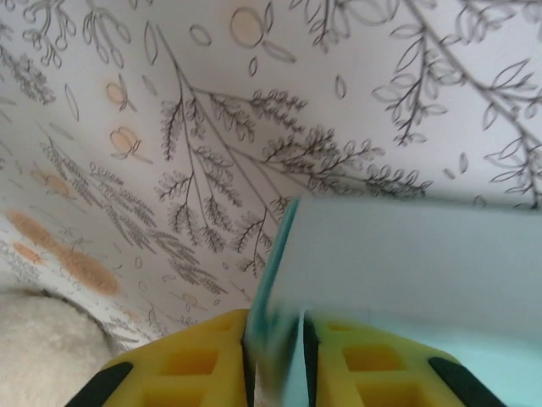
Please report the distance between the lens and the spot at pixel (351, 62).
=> Roughly 7.9 centimeters.
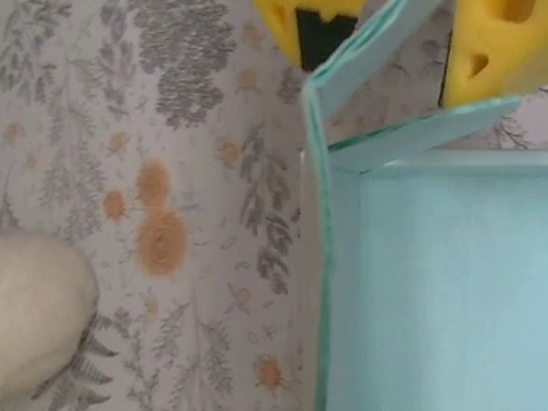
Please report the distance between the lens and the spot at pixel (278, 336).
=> Roughly 35.7 centimeters.
